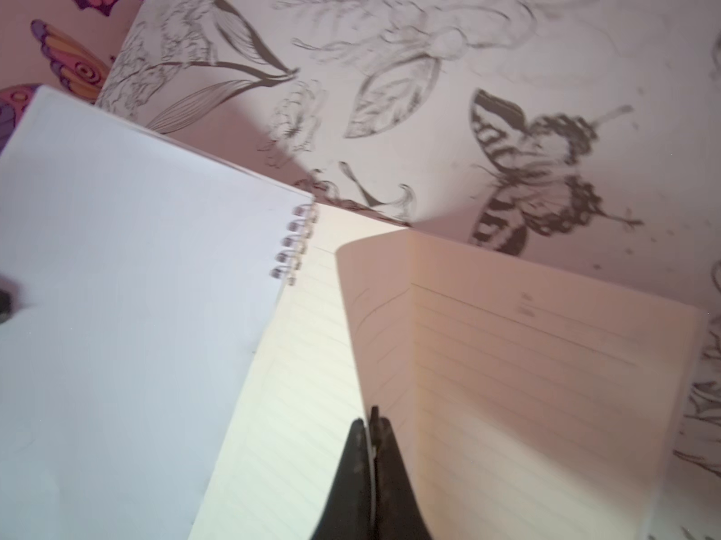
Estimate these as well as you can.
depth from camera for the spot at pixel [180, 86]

30.9 centimetres

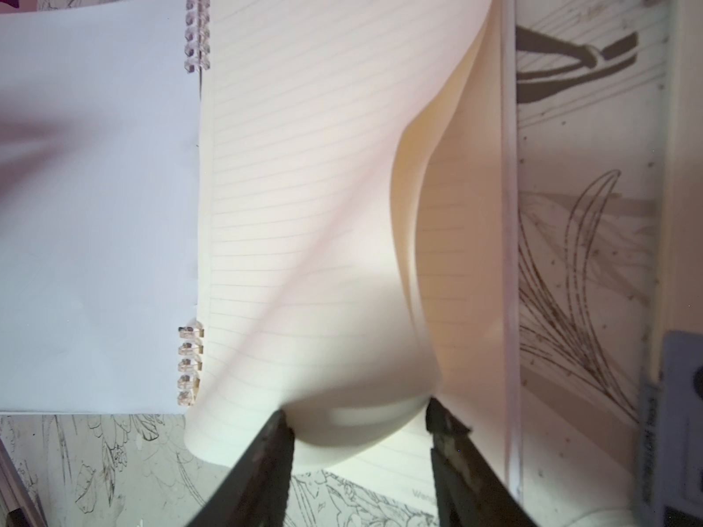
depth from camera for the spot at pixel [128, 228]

18.5 centimetres

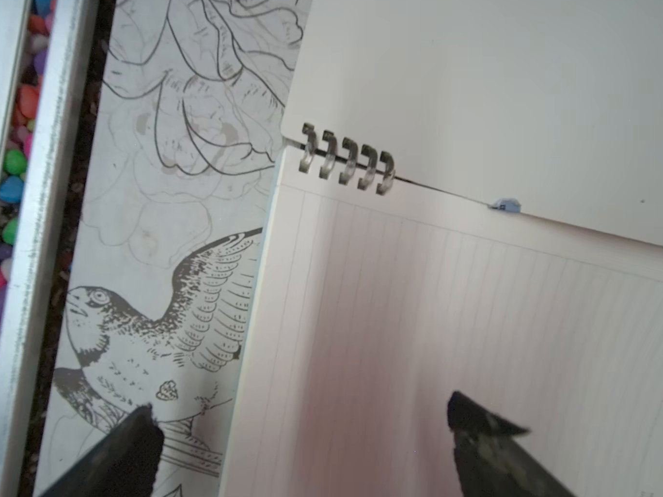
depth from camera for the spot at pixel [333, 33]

15.0 centimetres

